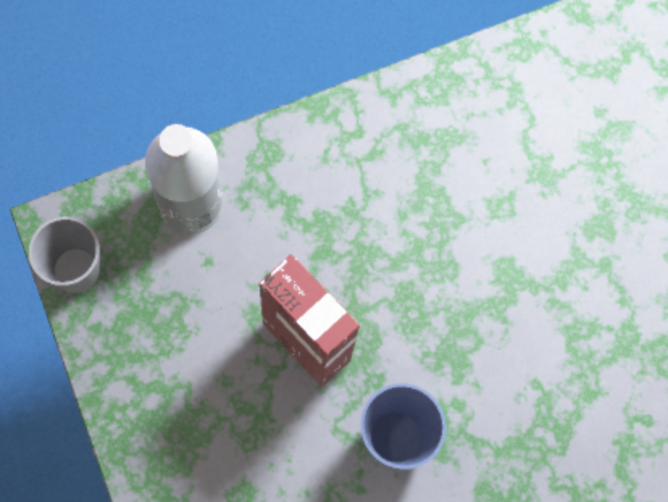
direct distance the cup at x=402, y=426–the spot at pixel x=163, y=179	1 foot
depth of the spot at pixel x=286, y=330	4 feet
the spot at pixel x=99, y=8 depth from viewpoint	7 feet
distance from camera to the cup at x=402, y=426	4 feet
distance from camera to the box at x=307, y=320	4 feet
